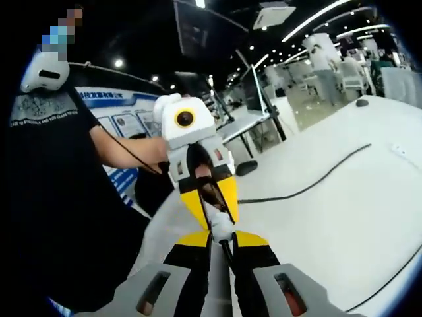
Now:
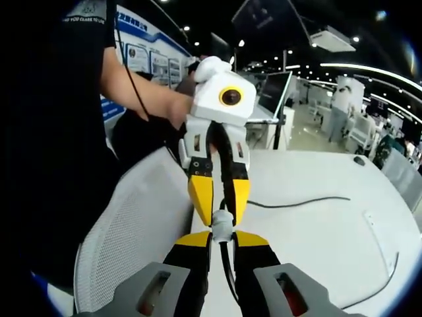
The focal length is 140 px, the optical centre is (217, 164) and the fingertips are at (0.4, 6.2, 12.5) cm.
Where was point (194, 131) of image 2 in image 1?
[176, 160]
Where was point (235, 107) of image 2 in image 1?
[194, 124]
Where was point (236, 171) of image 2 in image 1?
[218, 174]
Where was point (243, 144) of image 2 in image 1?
[221, 149]
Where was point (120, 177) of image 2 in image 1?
[147, 225]
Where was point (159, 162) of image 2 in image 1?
[177, 202]
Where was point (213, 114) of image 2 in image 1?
[184, 139]
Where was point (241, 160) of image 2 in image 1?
[221, 163]
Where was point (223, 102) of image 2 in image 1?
[182, 126]
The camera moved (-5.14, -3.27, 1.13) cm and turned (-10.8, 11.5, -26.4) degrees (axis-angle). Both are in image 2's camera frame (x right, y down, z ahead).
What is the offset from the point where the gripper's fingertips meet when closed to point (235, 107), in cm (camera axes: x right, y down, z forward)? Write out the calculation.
Same point in image 1: (194, 124)
Lens distortion: small
With the camera's turn undone = (194, 124) rotated by (10.8, -11.5, 26.4) degrees = (191, 78)
Disparity in x = 191 - 235 = -44 px
Pixels from centre = 191 - 217 = -26 px
Depth = (focal length · move right - pixels from centre · move ahead) / disparity = (140 · (-5.14) - (-26) · 1.13) / (-44) = (-719.6 - (-29.38)) / (-44) = -690.22 / (-44) = 15.7 cm
Right of the camera ≈ 2.2 cm
Down from the camera ≈ -6.8 cm
From the fingertips = (right, down, depth) - fingertips = (2.2, -6.8, 15.7) - (0.4, 6.2, 12.5) = (1.8, -13.0, 3.2) cm
Between the fingers? no
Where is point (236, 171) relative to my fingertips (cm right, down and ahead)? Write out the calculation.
Same point in image 1: (218, 174)
Lens distortion: small
With the camera's turn undone = (218, 174) rotated by (10.8, -11.5, 26.4) degrees = (192, 141)
Disparity in x = 192 - 236 = -44 px
Pixels from centre = 192 - 217 = -25 px
Depth = (focal length · move right - pixels from centre · move ahead) / disparity = (140 · (-5.14) - (-25) · 1.13) / (-44) = (-719.6 - (-28.25)) / (-44) = -691.35 / (-44) = 15.7 cm
Right of the camera = (x - centre x) · depth / focal length = (236 - 217) · 15.7 / 140 = 2.1 cm
Down from the camera = (y - centre y) · depth / focal length = (171 - 164) · 15.7 / 140 = 0.8 cm
From the fingertips = (right, down, depth) - fingertips = (2.1, 0.8, 15.7) - (0.4, 6.2, 12.5) = (1.7, -5.4, 3.2) cm
Between the fingers? no
